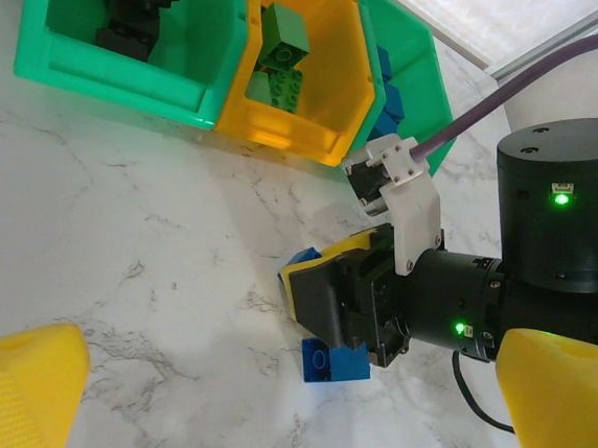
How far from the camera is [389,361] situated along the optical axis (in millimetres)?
241

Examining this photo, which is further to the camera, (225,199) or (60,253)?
(225,199)

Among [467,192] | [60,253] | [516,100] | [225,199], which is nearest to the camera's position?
[60,253]

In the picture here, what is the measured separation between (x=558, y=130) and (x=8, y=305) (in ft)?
0.916

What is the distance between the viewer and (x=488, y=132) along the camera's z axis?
2.213 ft

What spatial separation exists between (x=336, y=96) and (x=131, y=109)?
0.172 m

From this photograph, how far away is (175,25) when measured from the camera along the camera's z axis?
326 mm

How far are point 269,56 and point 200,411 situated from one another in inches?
10.67

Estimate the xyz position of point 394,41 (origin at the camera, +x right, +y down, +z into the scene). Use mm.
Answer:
(106, -203, 452)

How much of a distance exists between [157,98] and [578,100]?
74.1 centimetres

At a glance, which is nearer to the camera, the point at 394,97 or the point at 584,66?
the point at 394,97

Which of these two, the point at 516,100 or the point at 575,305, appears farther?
the point at 516,100

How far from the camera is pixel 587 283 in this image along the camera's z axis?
0.171m

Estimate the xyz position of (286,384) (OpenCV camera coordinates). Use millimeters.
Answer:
(-9, 116, 294)

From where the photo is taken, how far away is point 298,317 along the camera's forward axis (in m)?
0.281

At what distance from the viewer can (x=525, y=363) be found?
8.6cm

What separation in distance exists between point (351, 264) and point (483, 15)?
62.5cm

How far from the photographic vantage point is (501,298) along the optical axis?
206 mm

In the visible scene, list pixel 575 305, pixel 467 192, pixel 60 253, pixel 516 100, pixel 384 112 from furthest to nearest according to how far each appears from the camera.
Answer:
pixel 516 100, pixel 467 192, pixel 384 112, pixel 60 253, pixel 575 305

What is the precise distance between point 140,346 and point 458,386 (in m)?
0.323

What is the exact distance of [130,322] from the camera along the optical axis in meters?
0.241

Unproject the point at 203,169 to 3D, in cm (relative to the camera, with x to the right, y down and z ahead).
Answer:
(-7.2, -4.1, 30.6)

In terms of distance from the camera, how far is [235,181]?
0.322 metres
